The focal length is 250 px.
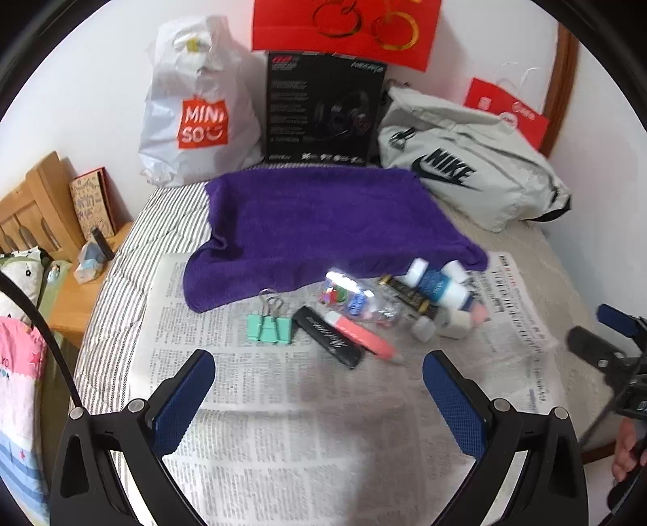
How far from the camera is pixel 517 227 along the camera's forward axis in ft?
1.416

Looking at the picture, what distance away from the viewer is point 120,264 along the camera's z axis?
27.7 centimetres

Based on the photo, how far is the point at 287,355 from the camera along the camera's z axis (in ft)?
0.743

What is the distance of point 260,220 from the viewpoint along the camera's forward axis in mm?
335

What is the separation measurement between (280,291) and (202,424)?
0.160 m

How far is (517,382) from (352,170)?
405 mm

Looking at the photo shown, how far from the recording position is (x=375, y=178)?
0.405 meters

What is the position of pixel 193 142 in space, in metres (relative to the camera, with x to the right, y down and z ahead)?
(-0.203, -0.223, 0.317)

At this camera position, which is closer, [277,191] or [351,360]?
[351,360]

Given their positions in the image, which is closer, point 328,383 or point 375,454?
point 375,454

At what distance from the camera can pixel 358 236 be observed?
0.331 metres

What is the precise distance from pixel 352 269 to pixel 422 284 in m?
0.082

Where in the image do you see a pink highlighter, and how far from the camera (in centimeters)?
(364, 338), 23.3 centimeters

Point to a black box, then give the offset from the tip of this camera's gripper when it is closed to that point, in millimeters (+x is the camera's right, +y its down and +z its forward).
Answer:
[323,109], offset (7, -346, 241)

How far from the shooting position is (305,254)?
0.992 feet

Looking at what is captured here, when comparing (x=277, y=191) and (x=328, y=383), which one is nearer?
(x=328, y=383)

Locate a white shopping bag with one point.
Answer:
[194, 109]

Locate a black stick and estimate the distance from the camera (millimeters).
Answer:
[327,343], 228 millimeters

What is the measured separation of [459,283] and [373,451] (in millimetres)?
217

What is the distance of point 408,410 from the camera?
191mm

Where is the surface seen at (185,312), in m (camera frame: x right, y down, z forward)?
(-0.147, 0.035, 0.241)
